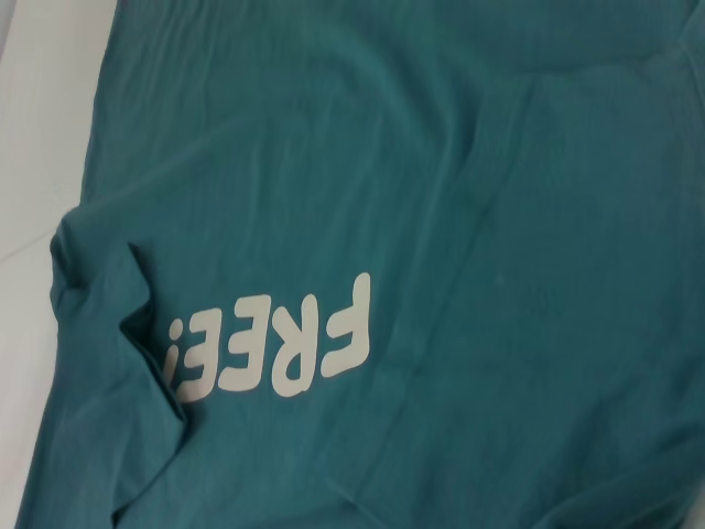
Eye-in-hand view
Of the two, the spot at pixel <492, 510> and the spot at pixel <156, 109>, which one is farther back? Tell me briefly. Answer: the spot at pixel <156, 109>
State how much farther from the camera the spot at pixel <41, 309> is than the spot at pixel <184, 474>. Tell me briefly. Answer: I'd say 21.3 cm.
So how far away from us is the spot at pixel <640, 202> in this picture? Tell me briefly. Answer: 23.1 cm or so.
